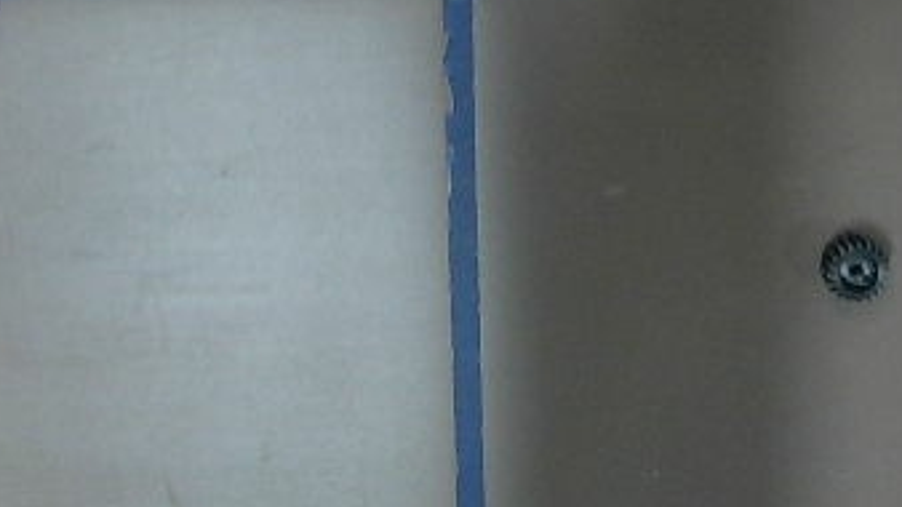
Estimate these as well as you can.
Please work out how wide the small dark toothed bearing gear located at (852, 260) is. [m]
0.023 meters
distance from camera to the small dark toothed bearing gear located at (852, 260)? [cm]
41.8 centimeters
